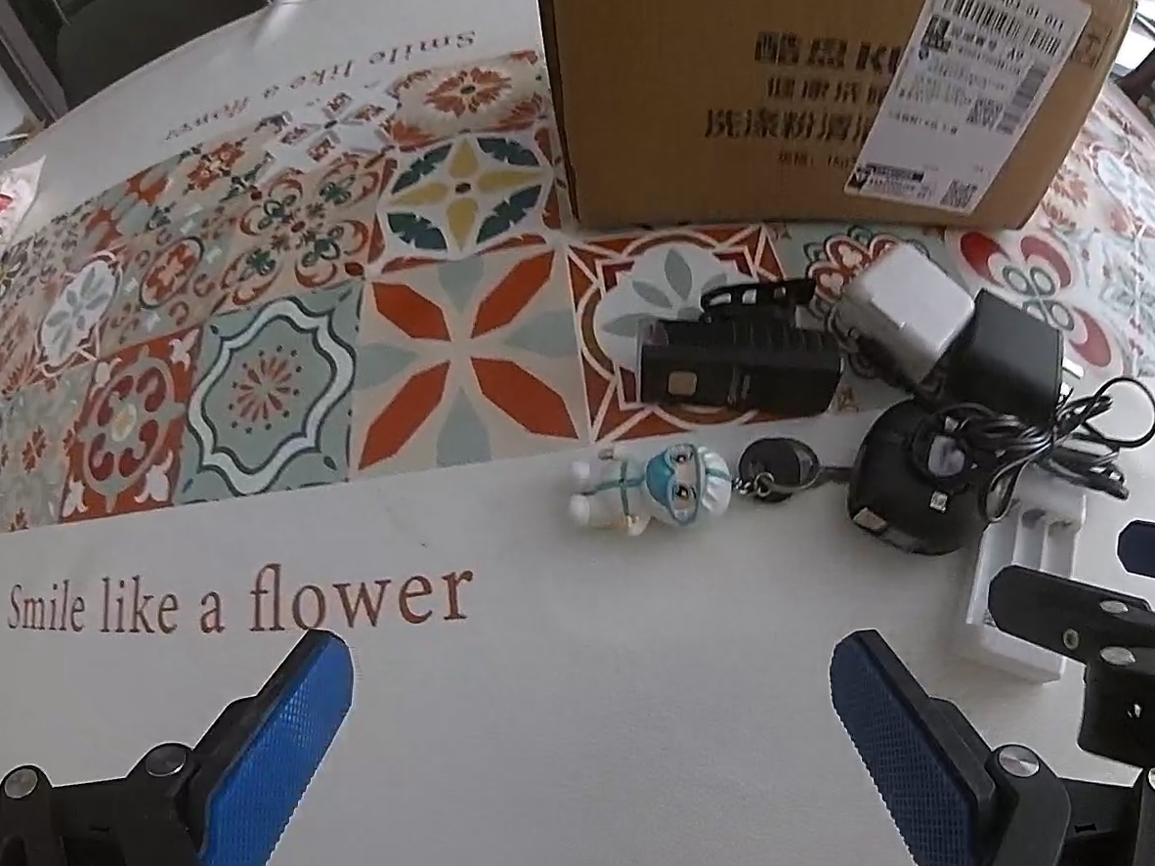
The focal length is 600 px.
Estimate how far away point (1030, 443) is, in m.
0.164
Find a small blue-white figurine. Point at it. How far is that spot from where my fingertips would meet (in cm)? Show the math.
Where the fingertips would meet: at (590, 623), depth ≈ 13.1 cm
Small blue-white figurine: at (687, 484), depth ≈ 17.9 cm
Ahead = object depth − fingertip depth = 17.9 − 13.1 = 4.8 cm
Right of the fingertips ≈ 2.9 cm
Down from the fingertips ≈ -3.0 cm
Straight-line distance = √(ahead² + right² + down²) = √(4.8² + 2.9² + (-3.0)²) = 6.4 cm
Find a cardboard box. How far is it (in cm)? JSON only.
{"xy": [774, 33], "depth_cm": 15.3}
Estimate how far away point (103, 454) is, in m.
0.231
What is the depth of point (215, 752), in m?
0.069
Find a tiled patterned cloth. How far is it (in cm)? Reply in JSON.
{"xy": [242, 321], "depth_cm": 25.2}
